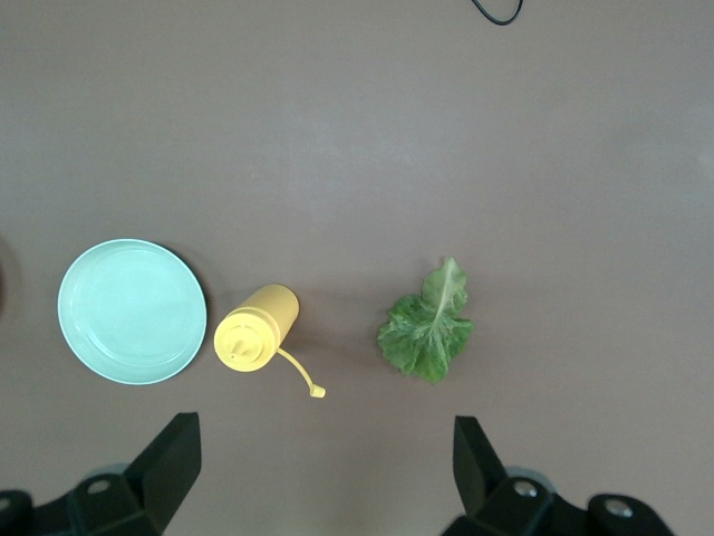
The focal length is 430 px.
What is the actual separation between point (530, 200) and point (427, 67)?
0.720 feet

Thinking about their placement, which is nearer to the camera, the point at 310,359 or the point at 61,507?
the point at 61,507

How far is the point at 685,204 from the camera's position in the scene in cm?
57.4

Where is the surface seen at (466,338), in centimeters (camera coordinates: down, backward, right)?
(9.5, -59.5, 14.7)

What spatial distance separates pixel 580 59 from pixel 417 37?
0.212 m

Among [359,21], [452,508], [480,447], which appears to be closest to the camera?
[480,447]

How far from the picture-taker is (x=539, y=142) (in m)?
0.564

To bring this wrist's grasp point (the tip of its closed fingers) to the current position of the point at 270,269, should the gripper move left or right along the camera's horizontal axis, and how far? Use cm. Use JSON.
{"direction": "left", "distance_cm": 11.1}

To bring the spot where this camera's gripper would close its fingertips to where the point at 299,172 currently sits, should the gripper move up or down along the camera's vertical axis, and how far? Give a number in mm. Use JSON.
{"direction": "up", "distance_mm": 188}

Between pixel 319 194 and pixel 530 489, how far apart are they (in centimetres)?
50.4

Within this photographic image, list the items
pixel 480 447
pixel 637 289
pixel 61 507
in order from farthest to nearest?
1. pixel 637 289
2. pixel 480 447
3. pixel 61 507

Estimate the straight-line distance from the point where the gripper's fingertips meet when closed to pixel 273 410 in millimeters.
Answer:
485

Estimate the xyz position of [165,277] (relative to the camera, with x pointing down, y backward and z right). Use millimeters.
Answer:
(10, -580, -262)

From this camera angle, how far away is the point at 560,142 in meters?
0.564

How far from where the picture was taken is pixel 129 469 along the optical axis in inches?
4.56

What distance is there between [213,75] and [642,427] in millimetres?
766

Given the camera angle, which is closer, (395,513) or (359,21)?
(359,21)

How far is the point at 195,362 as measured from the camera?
1.986ft

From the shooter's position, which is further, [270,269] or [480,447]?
[270,269]

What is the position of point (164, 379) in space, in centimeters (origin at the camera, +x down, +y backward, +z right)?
(14.8, -58.1, -26.5)

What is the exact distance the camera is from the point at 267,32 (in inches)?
21.54

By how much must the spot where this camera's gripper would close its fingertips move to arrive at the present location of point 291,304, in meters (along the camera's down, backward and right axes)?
(-0.017, -0.380, -0.075)

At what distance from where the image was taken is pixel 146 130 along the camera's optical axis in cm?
56.4

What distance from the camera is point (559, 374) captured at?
0.606 m

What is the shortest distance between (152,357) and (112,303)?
9.2 cm

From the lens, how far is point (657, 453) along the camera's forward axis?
2.036 feet

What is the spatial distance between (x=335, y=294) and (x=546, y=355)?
0.307 meters
